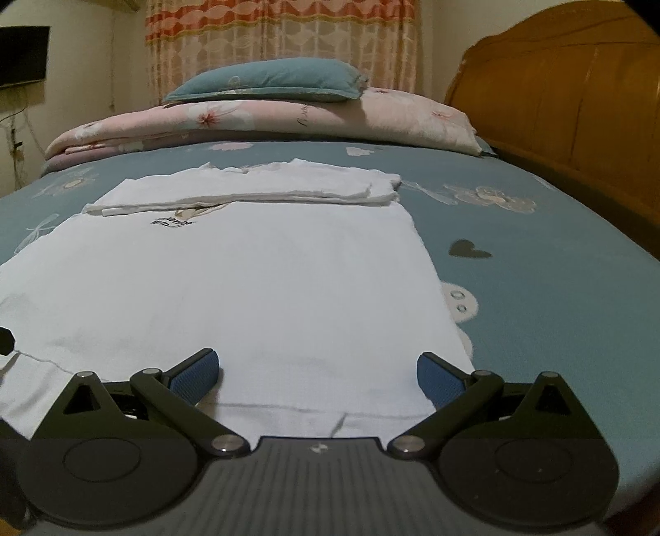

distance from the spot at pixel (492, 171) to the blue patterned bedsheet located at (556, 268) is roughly twenty inches
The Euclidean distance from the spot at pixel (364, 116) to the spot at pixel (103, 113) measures ninety-three inches.
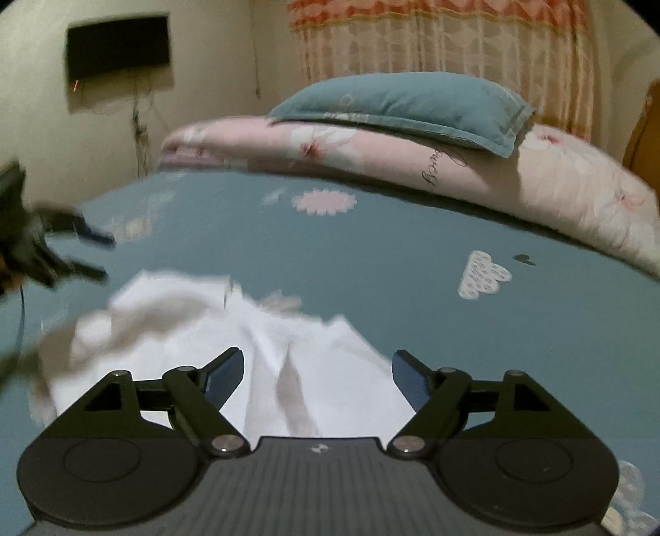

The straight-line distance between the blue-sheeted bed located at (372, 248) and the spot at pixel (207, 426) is seventeen inches.
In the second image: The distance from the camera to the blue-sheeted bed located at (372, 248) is nineteen inches.
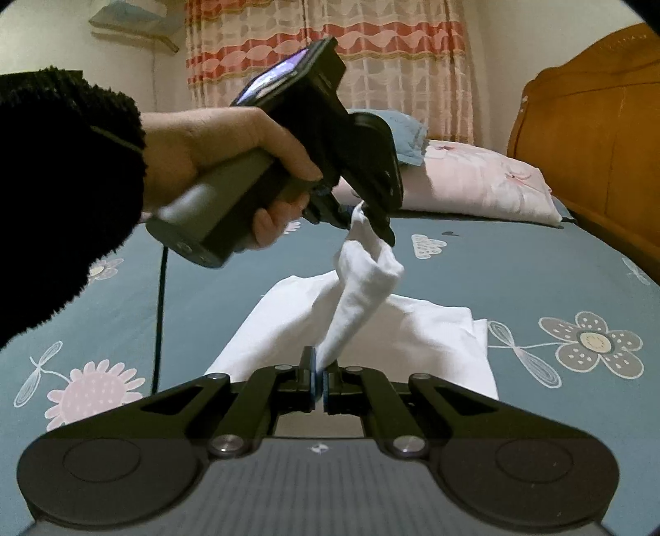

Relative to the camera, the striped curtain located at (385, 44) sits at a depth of sixty-nine inches.
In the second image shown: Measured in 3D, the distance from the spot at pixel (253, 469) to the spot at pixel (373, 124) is twenty-nine inches.
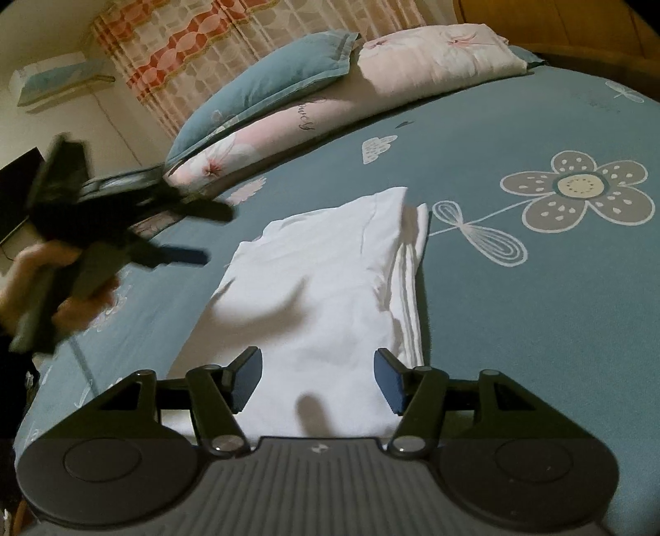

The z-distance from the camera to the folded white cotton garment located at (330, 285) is nine inches.
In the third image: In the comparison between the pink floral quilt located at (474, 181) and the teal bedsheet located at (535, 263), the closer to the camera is the teal bedsheet.
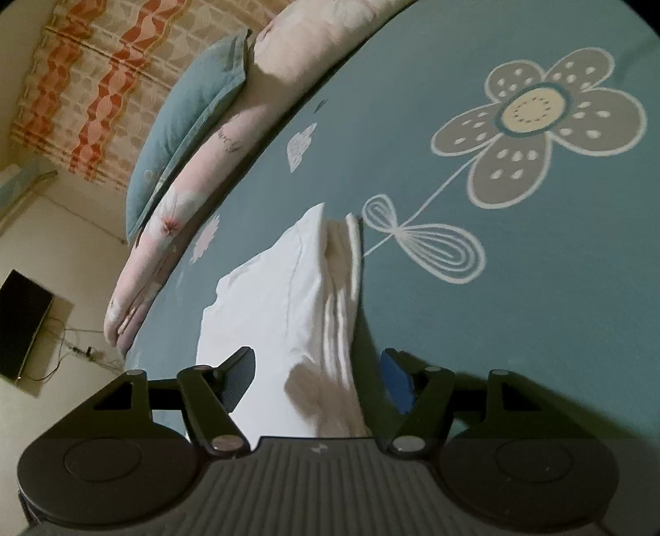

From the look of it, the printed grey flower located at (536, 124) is five inches from the camera.
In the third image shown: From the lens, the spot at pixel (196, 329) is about fourteen inches away.
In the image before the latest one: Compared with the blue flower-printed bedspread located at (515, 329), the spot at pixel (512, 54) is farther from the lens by thirteen inches.
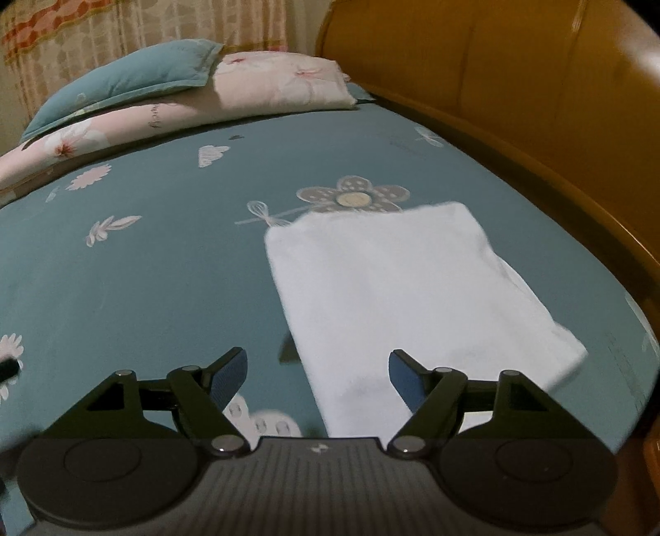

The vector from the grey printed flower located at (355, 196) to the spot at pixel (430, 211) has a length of five inches.
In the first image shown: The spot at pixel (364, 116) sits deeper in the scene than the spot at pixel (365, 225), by twenty-two inches.
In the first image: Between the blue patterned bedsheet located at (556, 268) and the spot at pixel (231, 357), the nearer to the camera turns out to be the spot at pixel (231, 357).
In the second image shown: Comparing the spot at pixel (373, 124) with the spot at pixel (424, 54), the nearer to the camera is the spot at pixel (373, 124).
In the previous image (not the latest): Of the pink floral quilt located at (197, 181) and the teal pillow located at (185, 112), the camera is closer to the teal pillow.
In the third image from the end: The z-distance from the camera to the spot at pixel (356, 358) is seven inches.
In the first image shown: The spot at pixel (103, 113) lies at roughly seventy-one inches from the camera.
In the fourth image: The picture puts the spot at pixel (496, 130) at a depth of thirteen inches.
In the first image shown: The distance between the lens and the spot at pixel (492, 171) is twenty-five inches.
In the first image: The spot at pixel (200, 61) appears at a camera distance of seventy-six inches.
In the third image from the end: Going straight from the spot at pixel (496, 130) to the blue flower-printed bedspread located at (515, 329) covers thirteen inches.
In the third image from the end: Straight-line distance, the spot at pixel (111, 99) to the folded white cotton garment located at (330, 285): one hundred twenty-two inches.
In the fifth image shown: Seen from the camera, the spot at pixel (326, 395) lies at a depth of six inches.
